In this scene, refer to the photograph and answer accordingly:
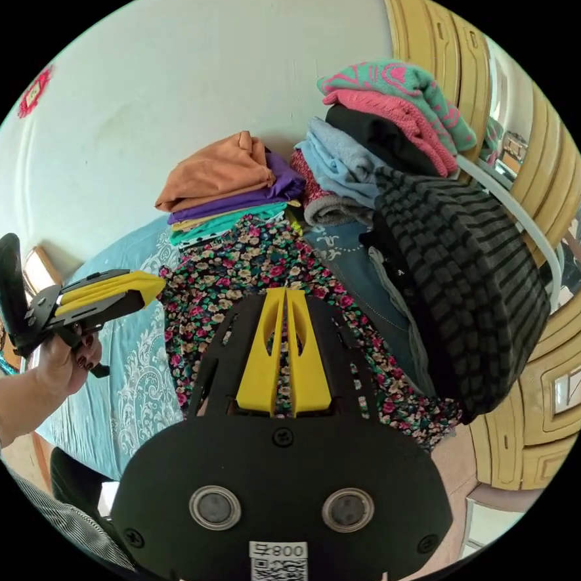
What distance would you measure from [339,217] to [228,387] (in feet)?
1.17

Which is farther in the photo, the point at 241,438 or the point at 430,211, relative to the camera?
the point at 430,211

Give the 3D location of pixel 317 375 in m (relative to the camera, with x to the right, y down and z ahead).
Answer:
(0.011, 0.033, 0.067)

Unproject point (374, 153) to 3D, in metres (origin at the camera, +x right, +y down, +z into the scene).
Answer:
(0.129, -0.207, 0.219)

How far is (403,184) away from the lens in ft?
0.55

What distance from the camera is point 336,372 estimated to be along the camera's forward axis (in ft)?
0.22

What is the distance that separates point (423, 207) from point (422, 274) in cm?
6.9

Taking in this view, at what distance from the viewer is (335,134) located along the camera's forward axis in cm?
25.8

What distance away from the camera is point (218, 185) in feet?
0.85

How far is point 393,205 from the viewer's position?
0.621 feet

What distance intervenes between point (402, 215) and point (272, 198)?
205 millimetres

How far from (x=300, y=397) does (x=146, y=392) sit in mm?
361

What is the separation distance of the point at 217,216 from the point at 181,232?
79mm

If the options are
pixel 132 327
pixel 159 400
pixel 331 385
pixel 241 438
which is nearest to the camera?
pixel 241 438

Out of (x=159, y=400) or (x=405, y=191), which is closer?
(x=405, y=191)

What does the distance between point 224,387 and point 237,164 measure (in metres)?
0.35

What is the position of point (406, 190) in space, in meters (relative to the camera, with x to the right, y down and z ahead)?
(0.130, -0.112, 0.166)

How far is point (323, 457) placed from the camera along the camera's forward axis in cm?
3.8

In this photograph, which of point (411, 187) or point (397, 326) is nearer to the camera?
point (411, 187)

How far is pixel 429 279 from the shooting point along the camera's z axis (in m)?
0.15

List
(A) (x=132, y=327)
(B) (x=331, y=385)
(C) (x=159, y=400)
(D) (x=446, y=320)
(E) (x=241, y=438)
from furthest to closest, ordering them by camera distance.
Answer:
(A) (x=132, y=327) > (C) (x=159, y=400) > (D) (x=446, y=320) > (B) (x=331, y=385) > (E) (x=241, y=438)

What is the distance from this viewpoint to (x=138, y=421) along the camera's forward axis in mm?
217

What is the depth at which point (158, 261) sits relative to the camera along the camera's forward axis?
1.367 feet
